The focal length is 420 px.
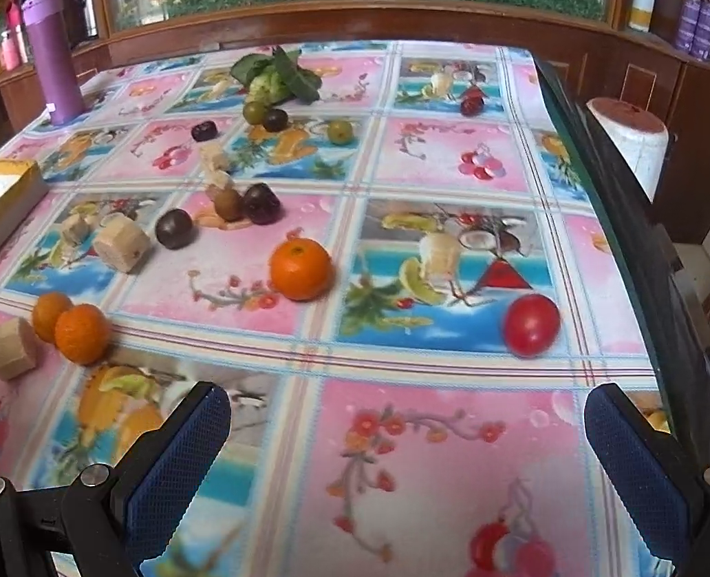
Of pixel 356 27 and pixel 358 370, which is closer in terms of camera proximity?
pixel 358 370

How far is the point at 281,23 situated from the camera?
1.131 metres

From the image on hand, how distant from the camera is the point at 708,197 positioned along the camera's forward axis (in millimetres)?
1113

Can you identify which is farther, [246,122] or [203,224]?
[246,122]

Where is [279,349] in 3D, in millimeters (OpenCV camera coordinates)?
(-40, 32, 218)

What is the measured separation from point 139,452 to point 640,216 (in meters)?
0.333

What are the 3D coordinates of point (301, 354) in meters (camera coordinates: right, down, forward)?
(-0.028, 0.034, 0.216)

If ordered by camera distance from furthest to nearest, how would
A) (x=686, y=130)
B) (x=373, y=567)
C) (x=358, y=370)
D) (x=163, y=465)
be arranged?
(x=686, y=130) > (x=358, y=370) > (x=373, y=567) > (x=163, y=465)

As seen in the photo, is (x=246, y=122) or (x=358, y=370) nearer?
(x=358, y=370)

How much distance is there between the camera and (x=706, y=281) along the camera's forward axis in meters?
1.156

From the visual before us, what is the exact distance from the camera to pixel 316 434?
0.184 meters

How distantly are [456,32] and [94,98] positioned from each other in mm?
1003

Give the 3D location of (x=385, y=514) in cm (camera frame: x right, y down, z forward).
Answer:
(1.0, 9.3, 15.6)

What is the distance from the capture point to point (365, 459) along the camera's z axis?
0.174 meters

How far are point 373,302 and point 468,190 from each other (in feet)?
0.432

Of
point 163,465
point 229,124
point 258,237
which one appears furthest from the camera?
point 229,124

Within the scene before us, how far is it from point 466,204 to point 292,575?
0.256 metres

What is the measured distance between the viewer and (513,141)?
36.2cm

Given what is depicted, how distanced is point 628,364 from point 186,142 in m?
0.425

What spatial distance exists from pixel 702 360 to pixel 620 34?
1.270 m

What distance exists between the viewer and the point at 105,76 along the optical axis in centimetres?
61.1

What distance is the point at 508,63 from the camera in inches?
18.11

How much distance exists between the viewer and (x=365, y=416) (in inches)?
7.45
